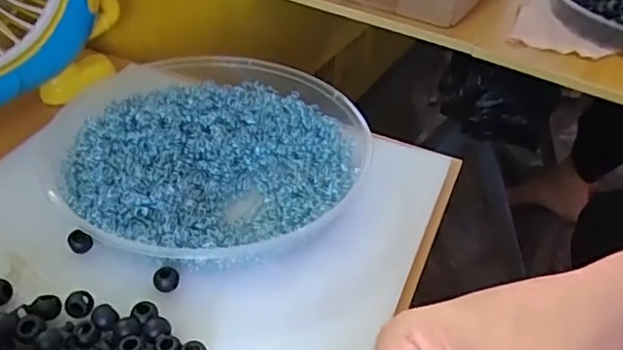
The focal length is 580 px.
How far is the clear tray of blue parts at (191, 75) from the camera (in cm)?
45.2
